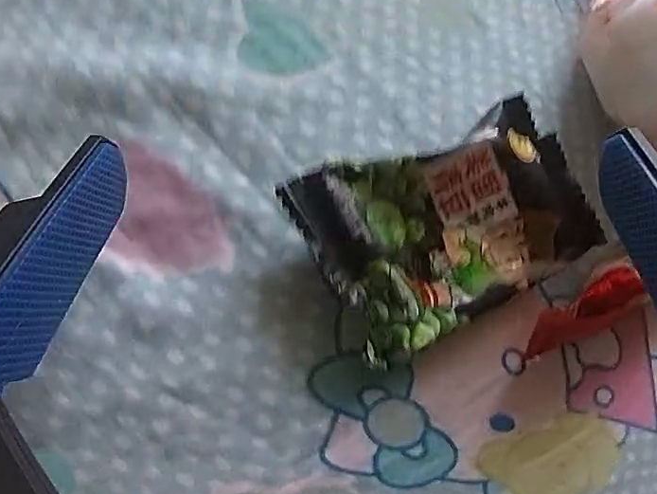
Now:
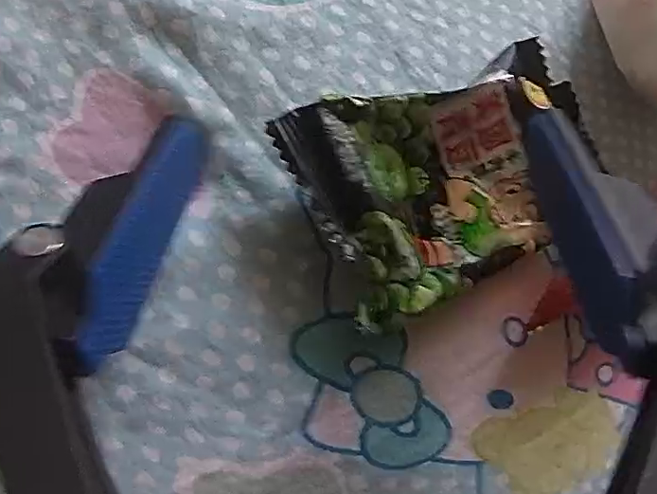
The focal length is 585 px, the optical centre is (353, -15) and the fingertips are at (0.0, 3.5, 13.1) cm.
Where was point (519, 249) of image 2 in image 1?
[512, 288]
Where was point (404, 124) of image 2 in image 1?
[400, 182]
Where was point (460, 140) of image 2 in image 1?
[453, 193]
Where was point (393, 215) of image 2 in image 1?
[393, 263]
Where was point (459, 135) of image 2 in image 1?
[452, 188]
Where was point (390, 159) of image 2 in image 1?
[389, 213]
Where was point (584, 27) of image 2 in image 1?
[573, 75]
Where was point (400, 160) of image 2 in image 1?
[398, 213]
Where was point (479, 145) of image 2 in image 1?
[471, 196]
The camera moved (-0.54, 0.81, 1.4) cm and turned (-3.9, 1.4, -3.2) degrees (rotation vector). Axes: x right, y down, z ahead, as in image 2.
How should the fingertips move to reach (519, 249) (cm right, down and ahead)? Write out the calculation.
Same point in image 1: (512, 288)
Lens distortion: significant, but it mostly cancels in the depth
Without the rotation = (512, 288) rotated by (3.9, -1.4, 3.2) degrees = (477, 245)
Parallax in x = 477 − 519 = -42 px
Pixels from centre = 477 − 353 = 124 px
Depth = (focal length × move right − pixels from centre × move ahead) ÷ parallax = (585 × (-0.54) − 124 × 1.4) ÷ (-42) = (-315.9 − 173.6) ÷ (-42) = -489.5 ÷ (-42) = 11.7 cm
Right of the camera ≈ 3.7 cm
Down from the camera ≈ 5.9 cm
Offset = (right, down, depth) − fingertips = (3.7, 5.9, 11.7) − (0.0, 3.5, 13.1) = (3.7, 2.4, -1.4) cm
Is that point where the fingertips would close? no
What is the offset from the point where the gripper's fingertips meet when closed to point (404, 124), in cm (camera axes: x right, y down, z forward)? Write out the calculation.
Same point in image 1: (400, 182)
Lens distortion: small
Without the rotation = (400, 182) rotated by (3.9, -1.4, 3.2) degrees = (375, 140)
Parallax in x = 375 − 404 = -29 px
Pixels from centre = 375 − 353 = 22 px
Depth = (focal length × move right − pixels from centre × move ahead) ÷ parallax = (585 × (-0.54) − 22 × 1.4) ÷ (-29) = (-315.9 − 30.8) ÷ (-29) = -346.7 ÷ (-29) = 12.0 cm
Right of the camera = (x − centre x) × depth ÷ focal length = (404 − 353) × 12.0 ÷ 585 = 1.0 cm
Down from the camera = (y − centre y) × depth ÷ focal length = (124 − (-15)) × 12.0 ÷ 585 = 2.9 cm
Offset = (right, down, depth) − fingertips = (1.0, 2.9, 12.0) − (0.0, 3.5, 13.1) = (1.0, -0.6, -1.1) cm
Is that point where the fingertips would close? yes
